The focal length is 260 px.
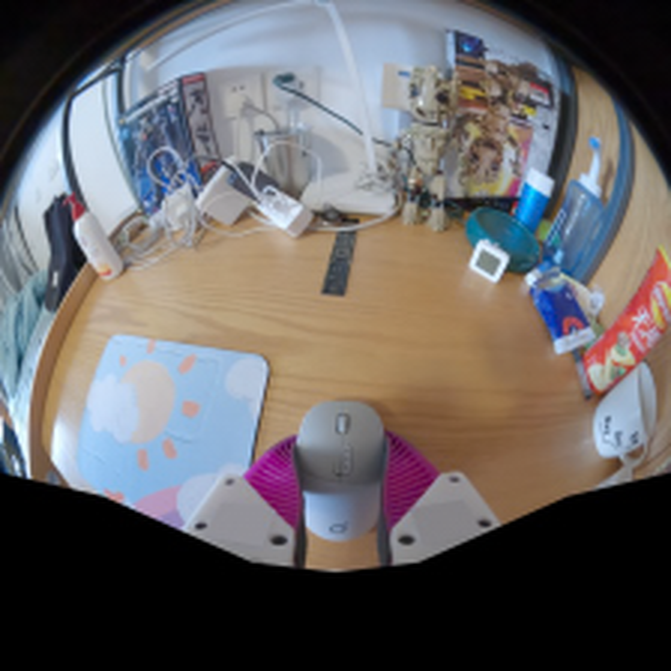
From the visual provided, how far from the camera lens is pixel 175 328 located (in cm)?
26.5

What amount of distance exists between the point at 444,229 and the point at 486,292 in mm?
128

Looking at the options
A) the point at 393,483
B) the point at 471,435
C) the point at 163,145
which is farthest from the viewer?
the point at 163,145

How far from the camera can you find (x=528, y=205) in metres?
0.287

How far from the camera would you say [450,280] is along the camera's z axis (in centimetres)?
28.8

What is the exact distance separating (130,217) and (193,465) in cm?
58.4

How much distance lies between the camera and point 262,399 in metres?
0.216

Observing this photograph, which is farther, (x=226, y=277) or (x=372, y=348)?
(x=226, y=277)

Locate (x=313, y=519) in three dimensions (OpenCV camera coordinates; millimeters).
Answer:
(-15, 117, 134)

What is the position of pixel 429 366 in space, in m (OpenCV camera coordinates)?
(0.085, 0.029, 0.228)

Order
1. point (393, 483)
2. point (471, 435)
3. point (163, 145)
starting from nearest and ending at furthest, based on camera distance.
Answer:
point (393, 483)
point (471, 435)
point (163, 145)

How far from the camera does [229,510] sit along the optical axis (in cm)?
7.1

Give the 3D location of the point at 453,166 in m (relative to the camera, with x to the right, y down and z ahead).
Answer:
(0.173, -0.248, 0.296)

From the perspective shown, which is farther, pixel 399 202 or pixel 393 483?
pixel 399 202

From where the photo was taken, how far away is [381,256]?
0.313 meters

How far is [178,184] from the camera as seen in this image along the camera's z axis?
1.215 feet

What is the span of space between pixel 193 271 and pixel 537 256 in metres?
0.491

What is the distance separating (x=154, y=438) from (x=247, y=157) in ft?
1.603

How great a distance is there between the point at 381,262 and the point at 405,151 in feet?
0.632

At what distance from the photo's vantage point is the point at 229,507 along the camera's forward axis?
72 millimetres

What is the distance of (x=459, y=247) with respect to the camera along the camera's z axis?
0.324m

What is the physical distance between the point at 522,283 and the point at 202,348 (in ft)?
1.330

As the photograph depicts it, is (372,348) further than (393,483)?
Yes
